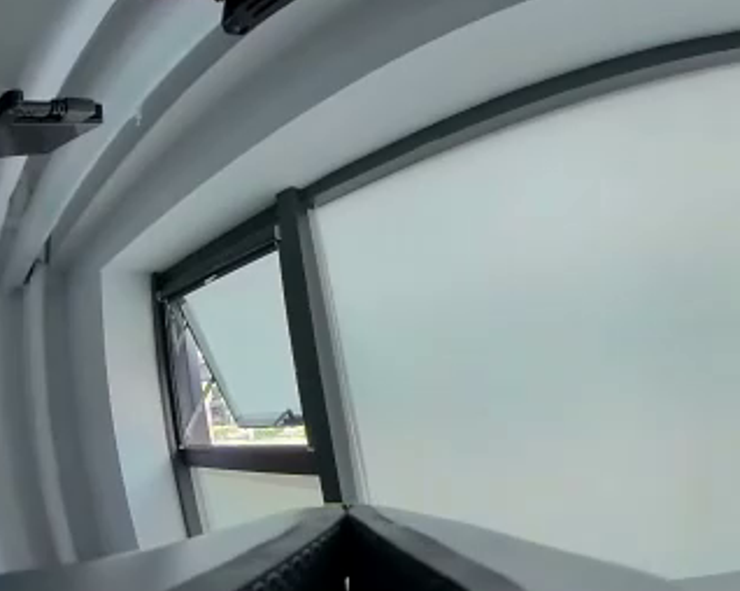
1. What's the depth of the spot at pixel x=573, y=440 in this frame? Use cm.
About 75.0 cm
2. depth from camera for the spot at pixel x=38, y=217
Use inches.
About 41.5 in
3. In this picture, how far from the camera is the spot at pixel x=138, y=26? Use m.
About 0.602 m
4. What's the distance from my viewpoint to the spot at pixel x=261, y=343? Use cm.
About 139.1 cm
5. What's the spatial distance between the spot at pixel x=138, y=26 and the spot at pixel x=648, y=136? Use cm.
About 120.9 cm
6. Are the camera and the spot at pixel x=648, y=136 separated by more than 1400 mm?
No
